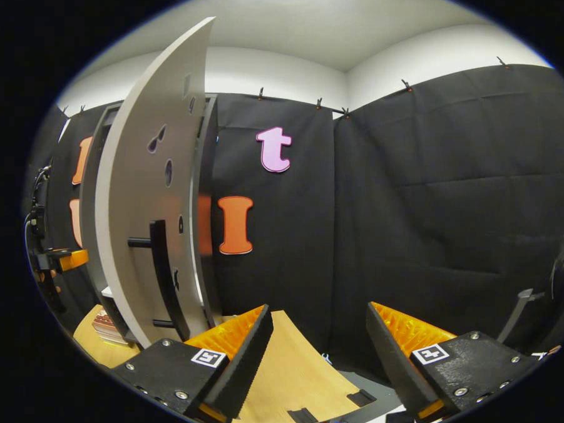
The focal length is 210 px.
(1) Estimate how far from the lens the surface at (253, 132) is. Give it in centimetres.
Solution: Around 111.3 centimetres.
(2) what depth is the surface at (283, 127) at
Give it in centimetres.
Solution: Around 119.0 centimetres.
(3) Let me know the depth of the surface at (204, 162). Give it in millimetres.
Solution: Around 548 millimetres.
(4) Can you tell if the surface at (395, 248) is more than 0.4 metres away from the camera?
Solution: Yep.
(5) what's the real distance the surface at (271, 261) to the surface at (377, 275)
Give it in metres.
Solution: Around 0.595 metres.
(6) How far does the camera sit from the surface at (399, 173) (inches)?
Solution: Around 32.2 inches.
